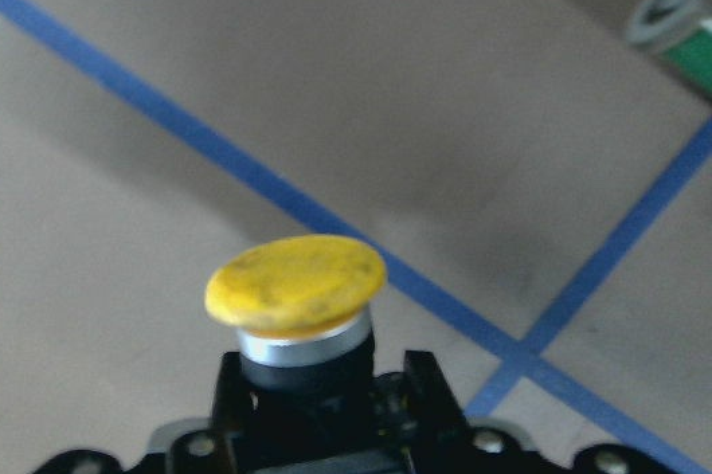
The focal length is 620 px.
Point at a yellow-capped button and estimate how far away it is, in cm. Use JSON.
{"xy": [292, 288], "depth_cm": 14.4}
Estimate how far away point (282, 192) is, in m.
0.22
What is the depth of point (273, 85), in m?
0.22
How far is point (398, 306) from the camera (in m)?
0.23
